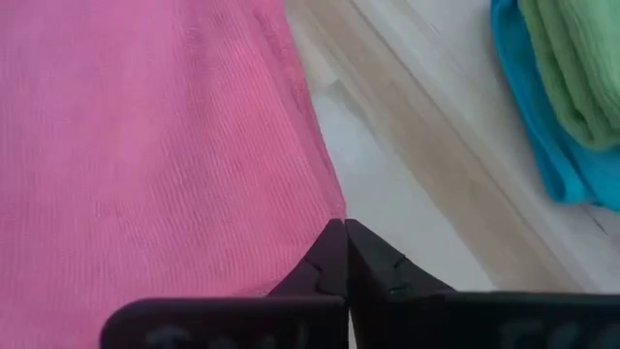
Report the depth value at pixel (519, 139).
The camera is separated from pixel (519, 139) by 6.4 inches.
So how far away from us is pixel (373, 287) in this picture?
The distance between the lens and pixel (373, 287) is 2.6 inches.
I want to know how far pixel (509, 80) is from the camera.
The distance from the camera to pixel (509, 80) is 6.4 inches.
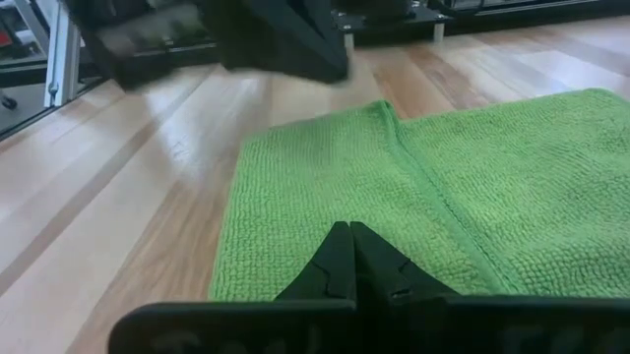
Report the depth value at pixel (169, 265).
The camera is separated from pixel (169, 265) by 4.7 inches.
So how far away from us is pixel (452, 164) in this picture?
The distance between the lens and pixel (452, 164) is 6.1 inches.
I want to know how far pixel (419, 224) is from the camera.
The distance from the camera to pixel (419, 224) is 4.8 inches.
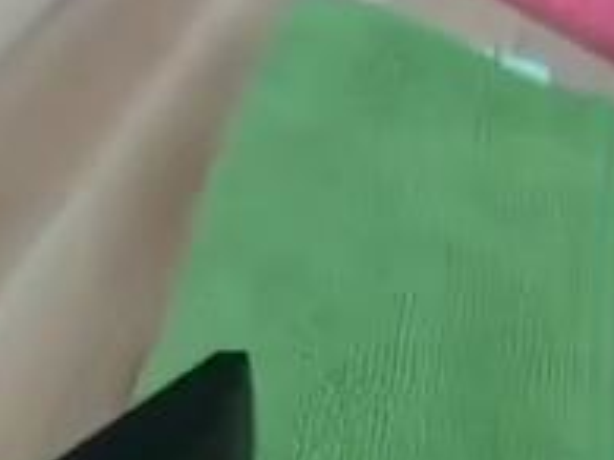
Report the depth value at pixel (127, 67).
The camera is separated from pixel (127, 67) by 10.7 inches.
So how far away from us is pixel (20, 11) in this picture?
The distance between the lens and pixel (20, 11) is 10.8 inches.
I want to know how far pixel (477, 55) is from the camera.
The distance from the camera to pixel (477, 55) is 12.1 inches.
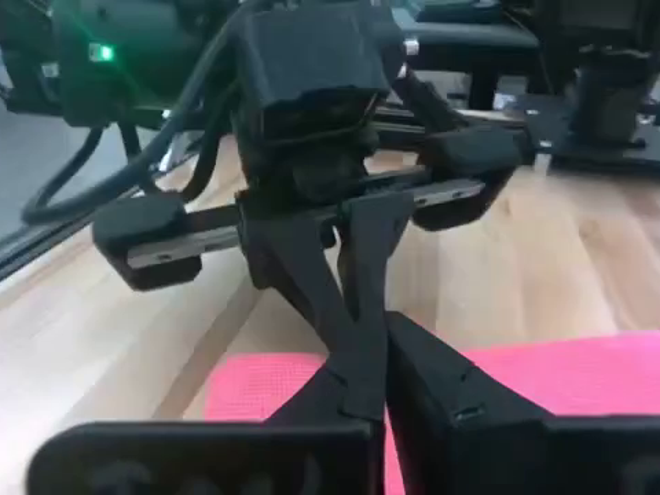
Report the depth value at pixel (142, 246).
The camera is separated from pixel (142, 246) by 6.8 inches.
So how far away from us is pixel (129, 79) in this picture?
The distance between the lens and pixel (129, 79) is 7.4 inches.
I want to know how far pixel (651, 171) is from the camera.
The distance from the camera to pixel (651, 171) is 14.4 inches.
